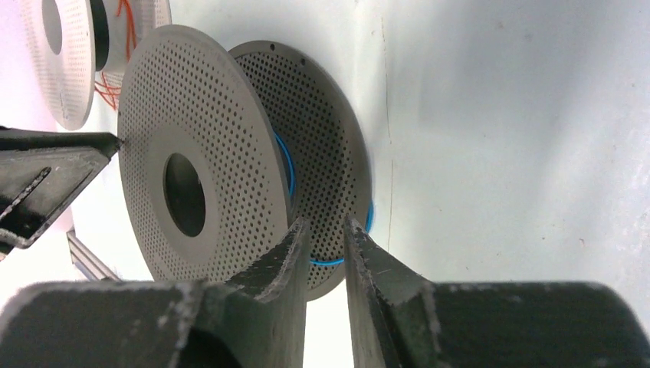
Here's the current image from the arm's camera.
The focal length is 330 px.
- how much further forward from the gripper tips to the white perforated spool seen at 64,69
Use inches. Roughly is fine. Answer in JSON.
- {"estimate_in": 8}
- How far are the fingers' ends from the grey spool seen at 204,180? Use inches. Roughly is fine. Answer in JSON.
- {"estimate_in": 3}
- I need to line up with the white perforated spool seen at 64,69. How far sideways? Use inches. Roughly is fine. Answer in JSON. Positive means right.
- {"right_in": -10}
